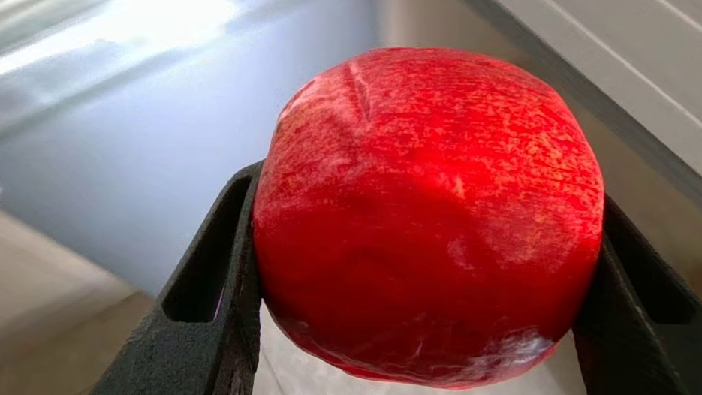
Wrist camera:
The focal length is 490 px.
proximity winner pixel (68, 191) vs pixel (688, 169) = pixel (688, 169)
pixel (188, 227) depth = 91 centimetres
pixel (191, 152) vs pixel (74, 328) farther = pixel (74, 328)
